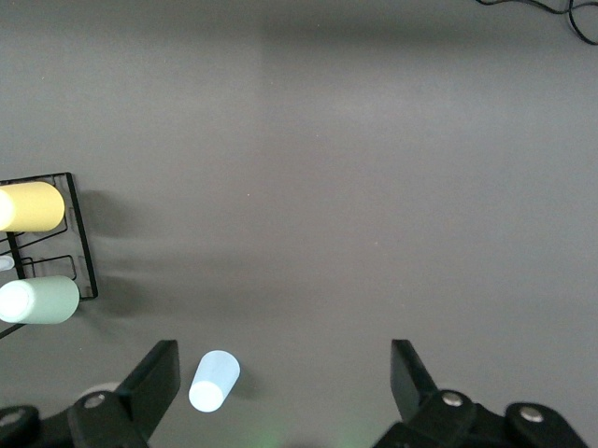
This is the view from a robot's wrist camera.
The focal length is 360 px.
Operator: Is the surface at 235,287 more in the foreground than the surface at 435,66? Yes or no?
Robot: No.
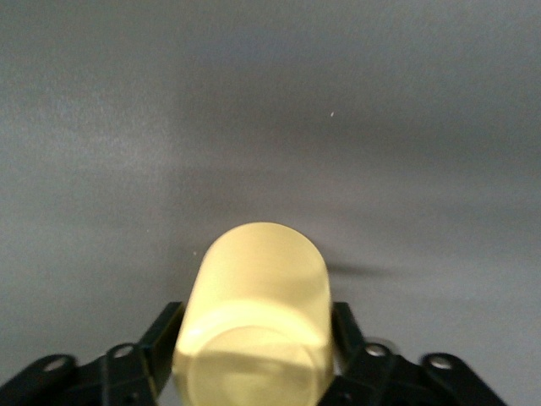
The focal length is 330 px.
Operator: Is the surface at 270,392 more in the foreground than the surface at 59,121? Yes or no?
Robot: Yes.
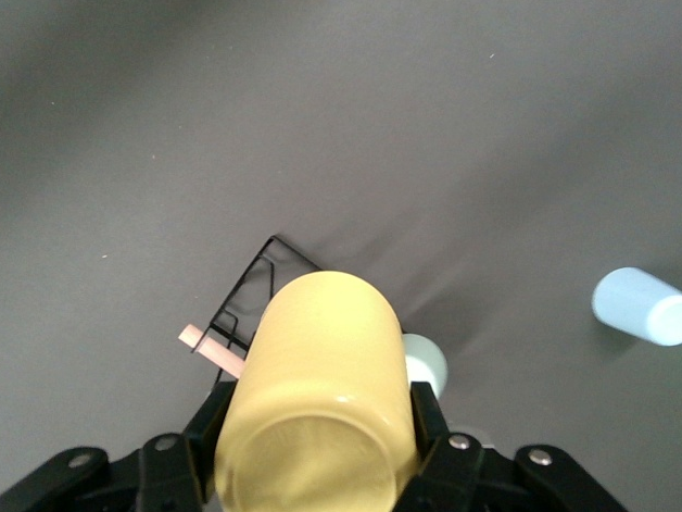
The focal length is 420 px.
Operator: Is the surface at 140,100 more in the foreground than the surface at 655,435? Yes or no?
Robot: Yes.
